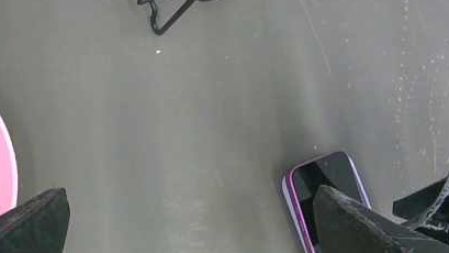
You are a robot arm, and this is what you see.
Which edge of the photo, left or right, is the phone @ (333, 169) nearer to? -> Right
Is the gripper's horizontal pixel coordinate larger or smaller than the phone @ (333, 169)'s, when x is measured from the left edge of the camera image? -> Smaller
